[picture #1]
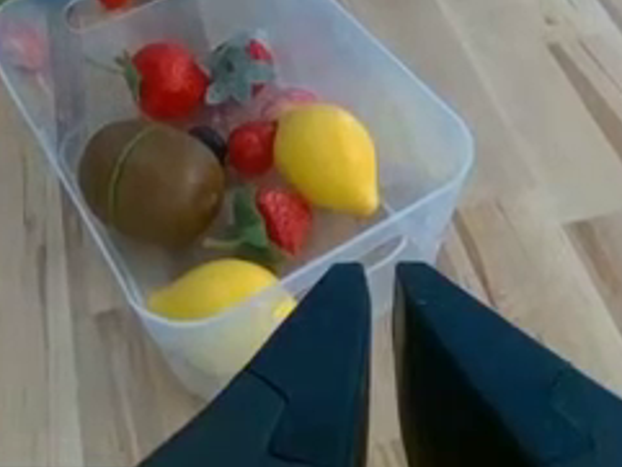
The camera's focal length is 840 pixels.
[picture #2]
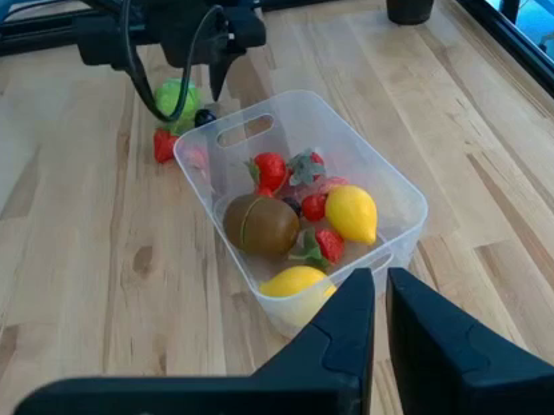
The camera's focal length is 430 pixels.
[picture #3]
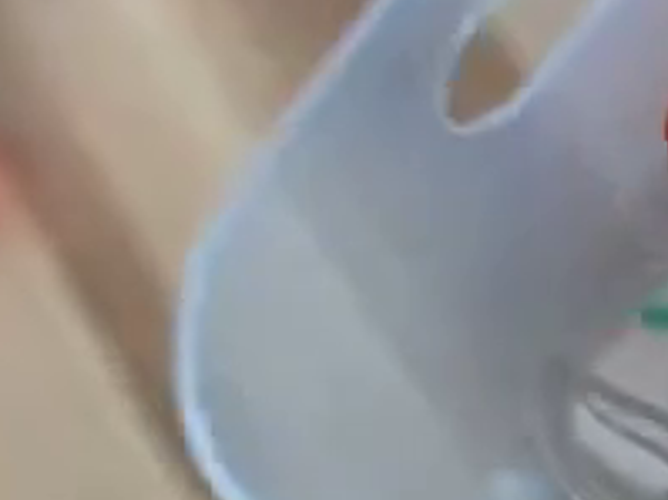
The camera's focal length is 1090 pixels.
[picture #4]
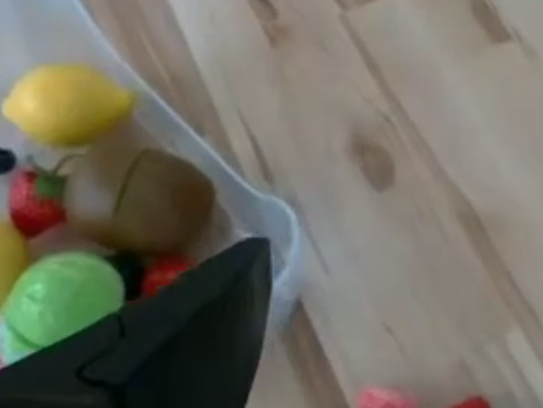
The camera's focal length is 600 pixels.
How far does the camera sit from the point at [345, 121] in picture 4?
approx. 0.327 metres

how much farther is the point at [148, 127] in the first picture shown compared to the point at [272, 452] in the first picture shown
approx. 0.303 metres

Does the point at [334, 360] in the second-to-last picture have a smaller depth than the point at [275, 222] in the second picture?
yes

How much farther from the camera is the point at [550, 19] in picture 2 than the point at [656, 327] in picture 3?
1.958 metres

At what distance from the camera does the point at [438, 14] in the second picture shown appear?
approx. 0.639 metres

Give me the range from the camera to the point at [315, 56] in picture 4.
approx. 0.346 metres

